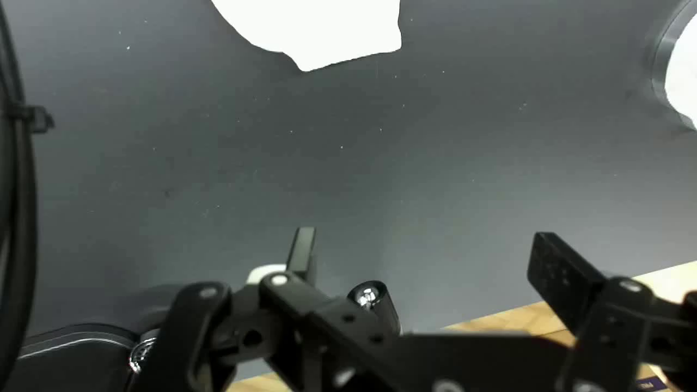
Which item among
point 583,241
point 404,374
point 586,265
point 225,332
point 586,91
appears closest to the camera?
point 404,374

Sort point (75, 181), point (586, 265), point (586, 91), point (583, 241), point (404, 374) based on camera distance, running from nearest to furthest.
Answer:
1. point (404, 374)
2. point (586, 265)
3. point (75, 181)
4. point (586, 91)
5. point (583, 241)

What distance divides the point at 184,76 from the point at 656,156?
56.7cm

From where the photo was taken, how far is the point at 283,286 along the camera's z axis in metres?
0.112

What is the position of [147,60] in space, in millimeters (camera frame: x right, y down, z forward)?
(-181, -123, 356)

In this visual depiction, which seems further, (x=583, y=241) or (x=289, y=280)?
(x=583, y=241)

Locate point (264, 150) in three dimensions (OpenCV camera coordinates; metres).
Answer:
(-0.091, -0.050, 0.420)

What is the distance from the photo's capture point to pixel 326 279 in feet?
1.737

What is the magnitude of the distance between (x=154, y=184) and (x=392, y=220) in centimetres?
27.2

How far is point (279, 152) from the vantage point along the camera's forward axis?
1.390 ft

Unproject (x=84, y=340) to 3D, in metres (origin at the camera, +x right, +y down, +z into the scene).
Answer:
(-0.331, 0.177, 0.497)

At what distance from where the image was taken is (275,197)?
0.452m

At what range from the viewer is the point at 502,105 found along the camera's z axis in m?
0.439

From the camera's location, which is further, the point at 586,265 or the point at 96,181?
the point at 96,181

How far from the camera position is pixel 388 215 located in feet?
1.613

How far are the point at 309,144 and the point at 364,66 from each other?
9.8 cm

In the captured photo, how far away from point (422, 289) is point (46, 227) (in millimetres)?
461

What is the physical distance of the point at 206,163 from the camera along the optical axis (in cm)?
41.7

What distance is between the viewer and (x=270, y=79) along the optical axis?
0.383 metres

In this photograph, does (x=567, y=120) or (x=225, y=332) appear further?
(x=567, y=120)

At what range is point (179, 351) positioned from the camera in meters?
0.087

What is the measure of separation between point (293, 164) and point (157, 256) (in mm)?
197

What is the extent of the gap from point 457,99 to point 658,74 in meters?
0.229
